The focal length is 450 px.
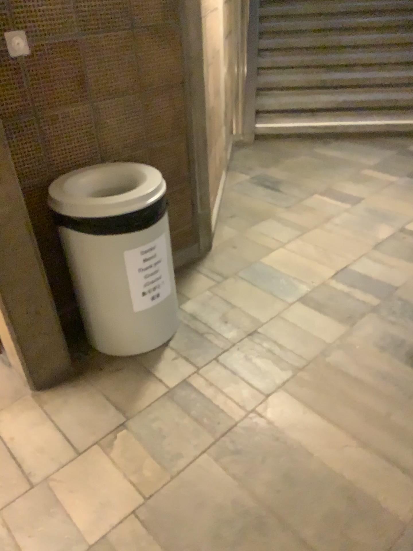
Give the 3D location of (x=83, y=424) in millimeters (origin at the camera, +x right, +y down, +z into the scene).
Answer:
(-457, 580, 1691)

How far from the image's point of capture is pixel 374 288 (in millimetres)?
2318

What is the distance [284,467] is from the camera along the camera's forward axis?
58.8 inches

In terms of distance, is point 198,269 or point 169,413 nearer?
point 169,413

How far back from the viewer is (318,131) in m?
4.51

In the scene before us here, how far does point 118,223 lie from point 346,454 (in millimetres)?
1135

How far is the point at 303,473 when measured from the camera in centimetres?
147

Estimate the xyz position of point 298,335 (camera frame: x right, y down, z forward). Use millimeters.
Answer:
(425, 301, 2047)

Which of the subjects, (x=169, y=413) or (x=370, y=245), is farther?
(x=370, y=245)

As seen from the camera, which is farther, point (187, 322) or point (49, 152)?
point (187, 322)

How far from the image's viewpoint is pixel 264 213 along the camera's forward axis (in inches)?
123

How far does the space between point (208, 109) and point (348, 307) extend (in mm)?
1519

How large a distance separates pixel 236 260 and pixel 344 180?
1.44 metres

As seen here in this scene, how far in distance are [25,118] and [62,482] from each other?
1.32 meters

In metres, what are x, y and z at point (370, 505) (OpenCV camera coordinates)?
(0.50, 0.72, 1.37)

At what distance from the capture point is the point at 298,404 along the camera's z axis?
1713mm

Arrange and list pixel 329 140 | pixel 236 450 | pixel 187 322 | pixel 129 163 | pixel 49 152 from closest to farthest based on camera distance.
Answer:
1. pixel 236 450
2. pixel 49 152
3. pixel 129 163
4. pixel 187 322
5. pixel 329 140

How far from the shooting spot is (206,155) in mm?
2742

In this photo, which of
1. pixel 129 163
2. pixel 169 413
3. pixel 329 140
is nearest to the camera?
pixel 169 413

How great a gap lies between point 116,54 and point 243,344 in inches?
53.7

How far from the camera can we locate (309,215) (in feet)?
10.1

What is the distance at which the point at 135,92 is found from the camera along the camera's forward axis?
6.63 feet

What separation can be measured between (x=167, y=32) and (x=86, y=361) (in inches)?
60.0
